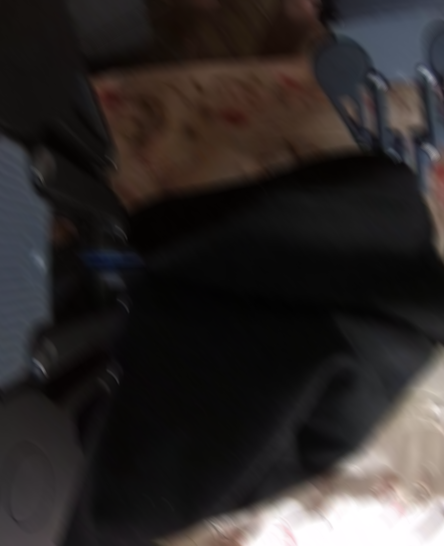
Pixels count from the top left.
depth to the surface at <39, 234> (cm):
5.2
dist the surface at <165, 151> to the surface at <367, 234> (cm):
14.3
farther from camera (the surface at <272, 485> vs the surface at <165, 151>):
surface at <165, 151>
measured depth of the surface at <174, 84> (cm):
22.9
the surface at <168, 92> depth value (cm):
22.5
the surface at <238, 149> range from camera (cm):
22.1
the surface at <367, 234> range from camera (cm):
18.3
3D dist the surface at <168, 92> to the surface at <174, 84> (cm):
1.3
